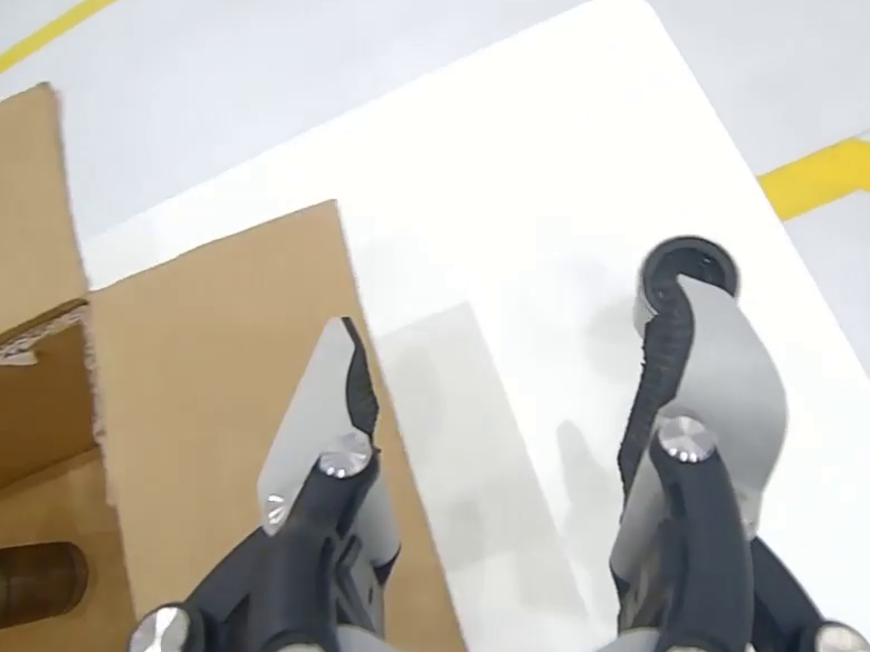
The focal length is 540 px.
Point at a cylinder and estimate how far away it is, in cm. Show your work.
Location: (12, 586)
Edges: (4, 548), (19, 625)
Size in pixels = √((19 - 4)² + (625 - 548)²) = 78 px
Physical size ≈ 4.9 cm
Depth = focal length · physical size / size in pixels = 540 · 4.9 / 78 = 33.9 cm
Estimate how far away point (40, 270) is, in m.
0.23
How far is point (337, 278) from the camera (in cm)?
21.1
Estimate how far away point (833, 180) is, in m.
0.95
